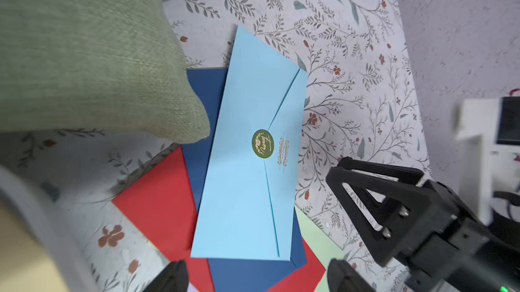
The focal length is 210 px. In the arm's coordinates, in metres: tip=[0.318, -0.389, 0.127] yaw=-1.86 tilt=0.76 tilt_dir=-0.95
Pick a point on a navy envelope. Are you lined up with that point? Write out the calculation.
Navy envelope: pixel (243, 279)
Where the gripper would land if lowered vertically: (201, 224)
Gap right in the image ≈ 0.043 m
Gap up in the image ≈ -0.054 m
Image right, in the arm's axes = (cos(yaw), sin(yaw)) = (cos(-1.86), sin(-1.86)) = (-0.285, -0.958)
Image up, in the arm's axes = (-sin(yaw), cos(yaw)) = (0.958, -0.285)
Move = gap right × image right + gap up × image up = 0.043 × (-0.285, -0.958) + (-0.054) × (0.958, -0.285) = (-0.064, -0.026) m
Target = tip + move = (0.318, -0.389) + (-0.064, -0.026) = (0.254, -0.415) m
Distance to move = √((-0.064)² + (-0.026)²) = 0.069 m
Lined up (within 0.02 m)? 0.069 ≥ 0.02, so no
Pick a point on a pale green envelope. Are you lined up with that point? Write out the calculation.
Pale green envelope: pixel (324, 247)
Where the gripper would land if lowered vertically: (201, 224)
Gap right in the image ≈ 0.155 m
Gap up in the image ≈ -0.044 m
Image right, in the arm's axes = (cos(yaw), sin(yaw)) = (cos(-1.86), sin(-1.86)) = (-0.285, -0.958)
Image up, in the arm's axes = (-sin(yaw), cos(yaw)) = (0.958, -0.285)
Move = gap right × image right + gap up × image up = 0.155 × (-0.285, -0.958) + (-0.044) × (0.958, -0.285) = (-0.086, -0.136) m
Target = tip + move = (0.318, -0.389) + (-0.086, -0.136) = (0.232, -0.525) m
Distance to move = √((-0.086)² + (-0.136)²) = 0.161 m
Lined up (within 0.02 m)? 0.161 ≥ 0.02, so no
